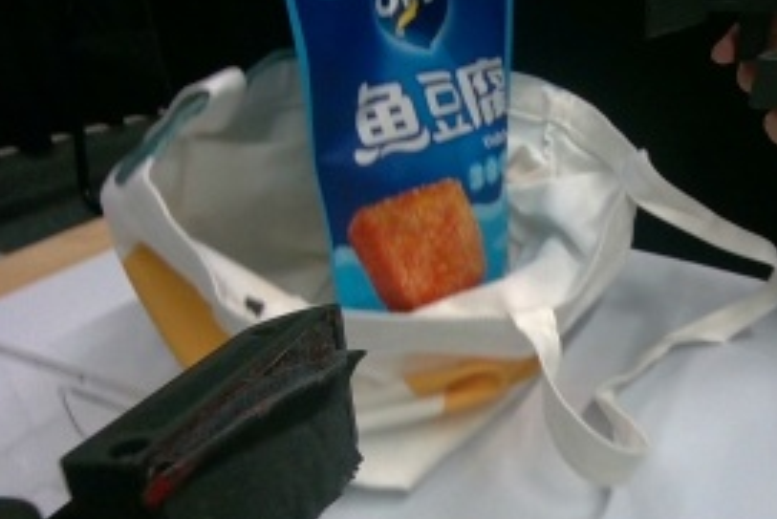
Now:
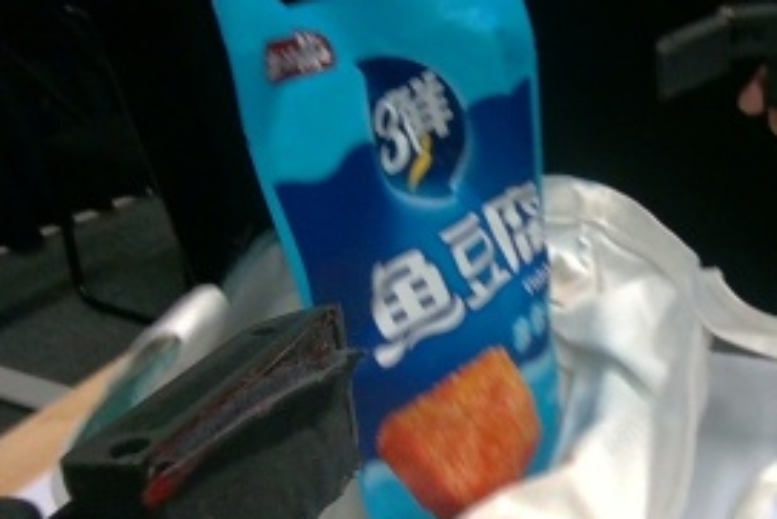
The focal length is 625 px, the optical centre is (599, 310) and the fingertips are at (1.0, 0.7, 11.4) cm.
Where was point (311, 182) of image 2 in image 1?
out of view
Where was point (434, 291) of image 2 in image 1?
[406, 118]
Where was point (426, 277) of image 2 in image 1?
[401, 105]
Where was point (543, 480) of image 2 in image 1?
[478, 290]
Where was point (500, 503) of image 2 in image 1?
[442, 305]
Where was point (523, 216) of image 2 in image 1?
[489, 85]
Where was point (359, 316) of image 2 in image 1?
[345, 122]
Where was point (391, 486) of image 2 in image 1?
[355, 269]
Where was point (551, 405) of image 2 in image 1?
[499, 251]
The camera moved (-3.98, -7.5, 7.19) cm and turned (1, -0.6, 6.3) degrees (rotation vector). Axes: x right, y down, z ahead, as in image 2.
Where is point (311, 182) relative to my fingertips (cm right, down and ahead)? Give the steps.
Same point in image 1: out of view, so can't triangulate
Depth ≈ 19.6 cm
Right of the camera = (x - centre x) · depth / focal length = (311 - 599) · 19.6 / 625 = -9.0 cm
Down from the camera = (y - centre y) · depth / focal length = (182 - 310) · 19.6 / 625 = -4.0 cm
Offset = (right, down, depth) - fingertips = (-9.0, -4.0, 19.6) - (1.0, 0.7, 11.4) = (-10.0, -4.7, 8.2) cm
Would closing now pinch that exact spot? no
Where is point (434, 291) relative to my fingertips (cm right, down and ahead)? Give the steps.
Same point in image 1: (406, 118)
Lens distortion: small
Corrected for the turn = (406, 118) rotated by (-1, 0.6, -6.3) degrees = (395, 152)
Disparity in y = 152 - 291 = -139 px
Pixels from centre = 152 - 310 = -158 px
Depth = (focal length · move down - pixels from centre · move ahead) / disparity = (625 · (-7.5) - (-158) · 7.19) / (-139) = (-4687.5 - (-1136.02)) / (-139) = -3551.48 / (-139) = 25.6 cm
Right of the camera = (x - centre x) · depth / focal length = (434 - 599) · 25.6 / 625 = -6.8 cm
Down from the camera = (y - centre y) · depth / focal length = (291 - 310) · 25.6 / 625 = -0.8 cm
Offset = (right, down, depth) - fingertips = (-6.8, -0.8, 25.6) - (1.0, 0.7, 11.4) = (-7.8, -1.5, 14.2) cm
Would closing now pinch that exact spot? no
